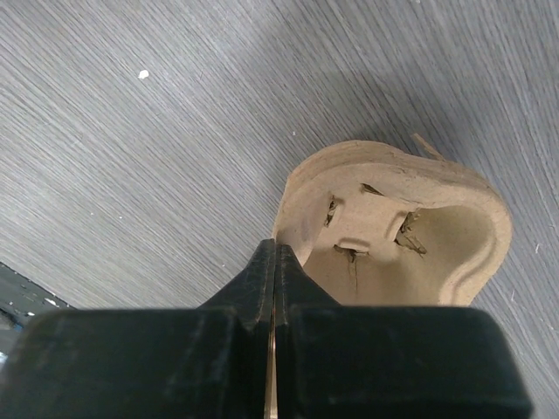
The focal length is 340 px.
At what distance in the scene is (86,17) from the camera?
0.156 metres

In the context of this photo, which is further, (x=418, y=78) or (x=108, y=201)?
(x=108, y=201)

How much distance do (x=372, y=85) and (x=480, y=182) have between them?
70 mm

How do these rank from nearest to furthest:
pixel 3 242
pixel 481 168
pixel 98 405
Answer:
1. pixel 98 405
2. pixel 481 168
3. pixel 3 242

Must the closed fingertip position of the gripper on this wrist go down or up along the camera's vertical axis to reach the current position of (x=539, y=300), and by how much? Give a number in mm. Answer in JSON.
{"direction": "down", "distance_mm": 52}

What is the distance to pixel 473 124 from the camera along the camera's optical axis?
0.180 metres

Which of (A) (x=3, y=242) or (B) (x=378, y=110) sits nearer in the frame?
(B) (x=378, y=110)

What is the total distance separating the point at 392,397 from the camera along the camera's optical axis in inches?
1.14

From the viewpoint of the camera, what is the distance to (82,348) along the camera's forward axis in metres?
0.031

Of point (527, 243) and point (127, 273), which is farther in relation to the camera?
point (127, 273)

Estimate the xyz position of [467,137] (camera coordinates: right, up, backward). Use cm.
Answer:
(10.2, 3.9, -18.5)

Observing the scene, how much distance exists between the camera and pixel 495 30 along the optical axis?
6.09 inches

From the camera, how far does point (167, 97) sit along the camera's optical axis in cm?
17.7

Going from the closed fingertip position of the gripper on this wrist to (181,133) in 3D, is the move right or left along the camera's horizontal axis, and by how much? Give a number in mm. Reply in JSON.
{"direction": "left", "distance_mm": 52}

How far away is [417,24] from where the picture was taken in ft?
0.505

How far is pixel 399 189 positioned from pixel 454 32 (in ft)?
0.273

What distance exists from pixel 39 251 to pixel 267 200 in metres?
0.172

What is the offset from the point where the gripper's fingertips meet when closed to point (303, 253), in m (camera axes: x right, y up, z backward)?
(0.013, -0.002, -0.006)

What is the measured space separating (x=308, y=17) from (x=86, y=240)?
200mm

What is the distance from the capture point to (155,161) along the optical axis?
7.83 inches

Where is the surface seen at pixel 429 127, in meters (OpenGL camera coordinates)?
(0.080, 0.044, -0.182)

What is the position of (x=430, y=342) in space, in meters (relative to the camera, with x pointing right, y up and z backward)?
(0.014, -0.012, -0.032)

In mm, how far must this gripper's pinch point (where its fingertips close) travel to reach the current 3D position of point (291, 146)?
68

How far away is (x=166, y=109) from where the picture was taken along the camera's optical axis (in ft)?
0.592

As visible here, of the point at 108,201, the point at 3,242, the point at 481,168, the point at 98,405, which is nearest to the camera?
the point at 98,405

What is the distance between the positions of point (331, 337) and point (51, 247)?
268 mm

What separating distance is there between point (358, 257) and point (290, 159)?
71 mm
